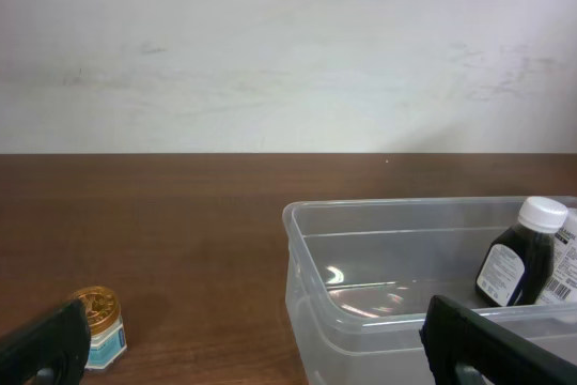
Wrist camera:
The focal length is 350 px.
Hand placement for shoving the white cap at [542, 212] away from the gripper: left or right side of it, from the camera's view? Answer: left
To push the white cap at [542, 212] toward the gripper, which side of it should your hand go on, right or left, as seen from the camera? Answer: right
